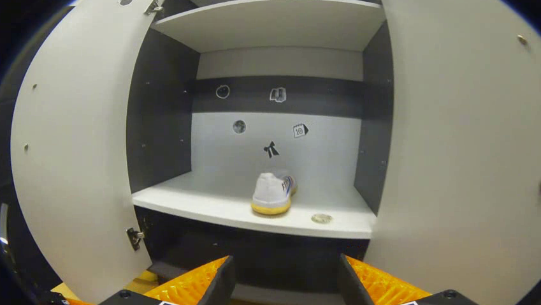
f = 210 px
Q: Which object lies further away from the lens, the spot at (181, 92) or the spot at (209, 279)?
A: I'd go with the spot at (181, 92).
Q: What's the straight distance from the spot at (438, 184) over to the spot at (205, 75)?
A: Looks like 64.2 centimetres.
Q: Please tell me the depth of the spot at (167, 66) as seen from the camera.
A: Depth: 43.2 centimetres.
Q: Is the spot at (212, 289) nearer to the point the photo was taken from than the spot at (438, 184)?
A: Yes
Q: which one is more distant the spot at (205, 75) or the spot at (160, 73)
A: Probably the spot at (205, 75).
